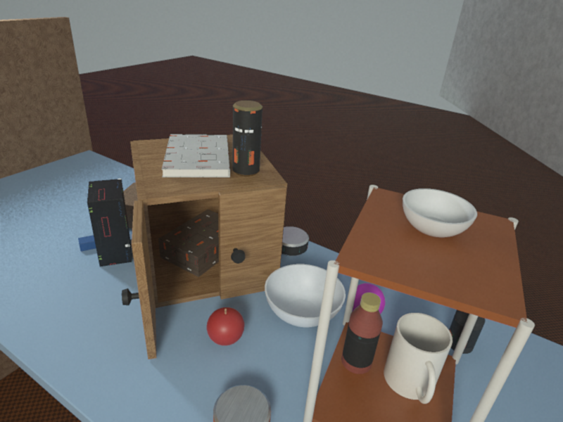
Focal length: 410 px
Query: Of the point at column 205, row 212 and the box seen at column 109, row 221, which sits deeper in the scene?
1. the box seen at column 109, row 221
2. the point at column 205, row 212
Result: 2
Query: Of the point at column 424, row 387 and the bowl seen at column 300, row 294, which sits deeper in the scene?
1. the bowl seen at column 300, row 294
2. the point at column 424, row 387
Result: 1
Query: Of the point at column 185, row 185 and the block seen at column 86, row 243, which sits deeper in the scene?
1. the point at column 185, row 185
2. the block seen at column 86, row 243
Result: 2
Query: Of the point at column 55, row 119 and the point at column 413, row 219, which sits deeper in the scene?
1. the point at column 55, row 119
2. the point at column 413, row 219
Result: 1
Query: Of the point at column 471, row 393 and the point at column 195, row 247, which sits deeper in the scene?
1. the point at column 195, row 247
2. the point at column 471, row 393
Result: 1
